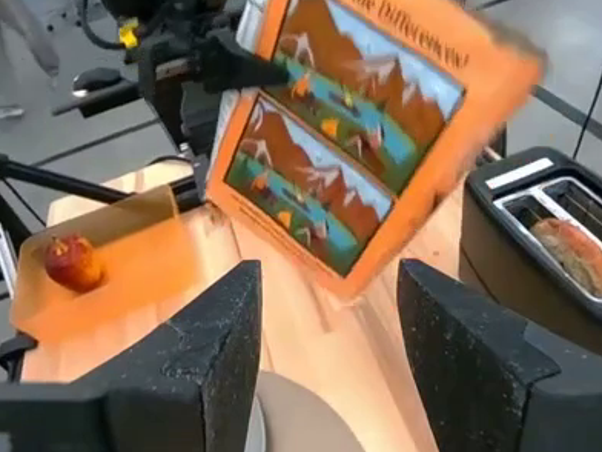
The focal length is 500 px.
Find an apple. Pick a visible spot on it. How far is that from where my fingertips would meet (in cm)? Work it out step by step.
Where the fingertips would meet: pixel (335, 276), depth ≈ 10.9 cm
Apple: pixel (74, 268), depth ≈ 72.4 cm
Forward = object depth − fingertip depth = 72.4 − 10.9 = 61.5 cm
Right of the fingertips ≈ -32.3 cm
Down from the fingertips ≈ 9.3 cm
Distance = √(forward² + right² + down²) = √(61.5² + (-32.3)² + 9.3²) = 70.1 cm
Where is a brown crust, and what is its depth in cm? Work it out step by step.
Pixel: (570, 245)
Edges: (564, 267), (593, 242)
Size in the image = √((593 − 564)² + (267 − 242)²) = 38 px
Real size ≈ 3.1 cm
Distance = focal length × real size ÷ size in the image = 500 × 3.1 ÷ 38 = 40.8 cm
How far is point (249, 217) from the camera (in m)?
0.54
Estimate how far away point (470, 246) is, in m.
0.56
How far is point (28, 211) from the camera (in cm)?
88.5
